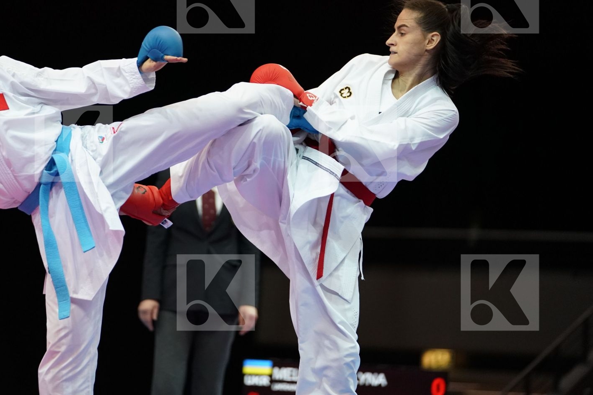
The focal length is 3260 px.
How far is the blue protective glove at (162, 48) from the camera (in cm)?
930.0
